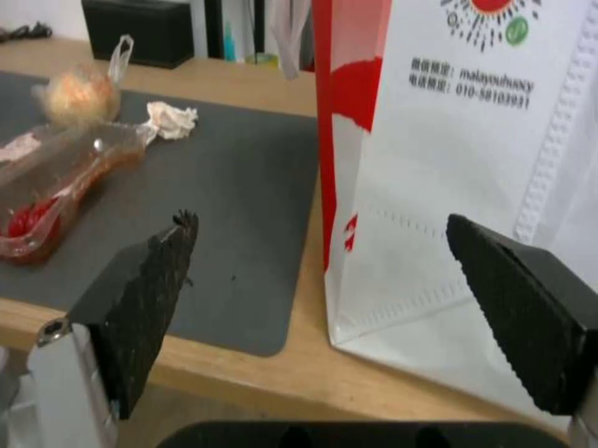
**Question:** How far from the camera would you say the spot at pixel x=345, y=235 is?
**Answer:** 22 cm.

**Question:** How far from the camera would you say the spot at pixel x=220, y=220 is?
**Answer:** 35 cm.

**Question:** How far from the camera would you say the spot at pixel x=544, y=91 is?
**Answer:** 15 cm.

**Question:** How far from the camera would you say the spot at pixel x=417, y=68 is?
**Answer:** 17 cm.

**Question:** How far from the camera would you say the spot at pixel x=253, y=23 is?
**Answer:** 140 cm.

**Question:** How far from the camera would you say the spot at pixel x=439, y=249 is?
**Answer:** 19 cm.

